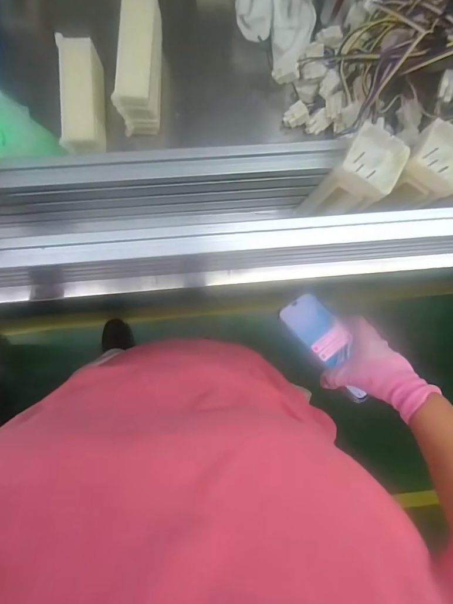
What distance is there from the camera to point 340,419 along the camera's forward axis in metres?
1.19

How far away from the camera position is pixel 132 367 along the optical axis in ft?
1.17

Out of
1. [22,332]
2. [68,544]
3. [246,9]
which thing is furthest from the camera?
[22,332]

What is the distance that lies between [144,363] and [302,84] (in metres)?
0.41

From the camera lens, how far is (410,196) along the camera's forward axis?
376mm

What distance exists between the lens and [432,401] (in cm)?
39.9

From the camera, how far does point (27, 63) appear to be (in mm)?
539

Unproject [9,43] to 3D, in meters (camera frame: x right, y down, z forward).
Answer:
(-0.308, -0.368, 0.532)

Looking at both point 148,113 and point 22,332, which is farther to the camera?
point 22,332

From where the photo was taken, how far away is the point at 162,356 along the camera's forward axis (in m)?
0.38

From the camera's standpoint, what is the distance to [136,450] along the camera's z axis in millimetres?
231

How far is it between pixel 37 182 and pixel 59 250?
10.6cm

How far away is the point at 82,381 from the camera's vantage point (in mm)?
322

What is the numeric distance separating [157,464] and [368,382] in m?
0.30

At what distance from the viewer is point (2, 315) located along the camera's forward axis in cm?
130.2

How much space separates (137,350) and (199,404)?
0.14 m

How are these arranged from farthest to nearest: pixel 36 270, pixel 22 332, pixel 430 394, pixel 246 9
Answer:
1. pixel 22 332
2. pixel 36 270
3. pixel 246 9
4. pixel 430 394

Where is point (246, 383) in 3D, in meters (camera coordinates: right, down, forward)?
(0.018, 0.075, 0.342)

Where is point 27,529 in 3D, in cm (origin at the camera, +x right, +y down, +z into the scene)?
(-9.6, 11.0, 18.1)

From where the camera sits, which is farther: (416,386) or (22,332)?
(22,332)

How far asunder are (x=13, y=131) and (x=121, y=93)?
0.14 meters

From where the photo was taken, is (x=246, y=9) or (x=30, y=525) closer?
(x=30, y=525)

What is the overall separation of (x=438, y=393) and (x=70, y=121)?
51.7 cm
